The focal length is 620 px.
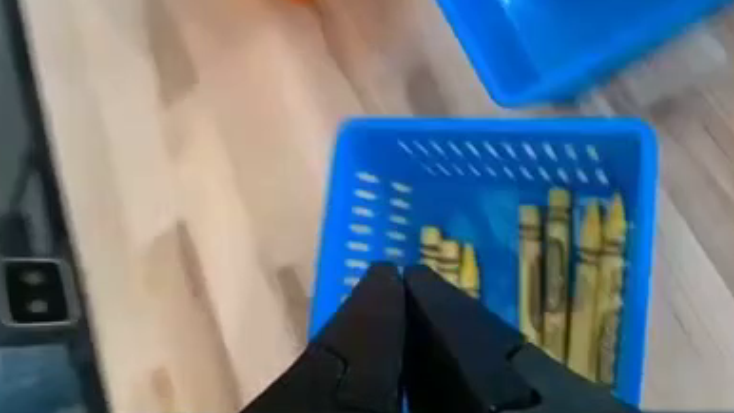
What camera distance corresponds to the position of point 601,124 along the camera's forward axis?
195 millimetres

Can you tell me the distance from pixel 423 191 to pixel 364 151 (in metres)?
0.04

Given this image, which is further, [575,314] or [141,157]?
[141,157]

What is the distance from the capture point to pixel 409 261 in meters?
0.28

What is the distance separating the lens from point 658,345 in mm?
230

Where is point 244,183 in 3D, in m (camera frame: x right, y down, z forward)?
(-0.067, -0.013, 0.335)

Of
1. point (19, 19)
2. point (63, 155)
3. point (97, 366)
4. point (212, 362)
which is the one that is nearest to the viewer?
point (212, 362)

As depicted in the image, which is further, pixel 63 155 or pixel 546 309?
pixel 63 155

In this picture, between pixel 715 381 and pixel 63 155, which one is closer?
pixel 715 381

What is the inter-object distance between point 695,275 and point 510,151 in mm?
80

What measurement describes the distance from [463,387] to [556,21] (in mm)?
228

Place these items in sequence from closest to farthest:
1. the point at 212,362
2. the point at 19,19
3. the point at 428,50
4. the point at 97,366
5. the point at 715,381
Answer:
the point at 715,381 → the point at 428,50 → the point at 212,362 → the point at 97,366 → the point at 19,19

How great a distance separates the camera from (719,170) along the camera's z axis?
22.7 centimetres

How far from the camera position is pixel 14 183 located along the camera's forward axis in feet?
1.37

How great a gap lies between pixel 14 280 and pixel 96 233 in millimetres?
55

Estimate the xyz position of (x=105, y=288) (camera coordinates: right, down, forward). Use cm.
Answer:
(-16.2, 5.0, 37.7)

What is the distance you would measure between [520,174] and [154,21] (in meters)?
0.27

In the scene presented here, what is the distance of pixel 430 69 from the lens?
0.29 m

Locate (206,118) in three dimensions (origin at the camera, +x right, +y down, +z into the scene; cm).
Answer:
(-9.4, -5.1, 35.5)

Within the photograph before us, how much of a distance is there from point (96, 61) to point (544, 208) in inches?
12.61

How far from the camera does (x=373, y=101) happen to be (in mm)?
303

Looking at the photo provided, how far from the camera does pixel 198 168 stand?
353mm

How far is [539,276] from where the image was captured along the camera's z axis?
0.811ft
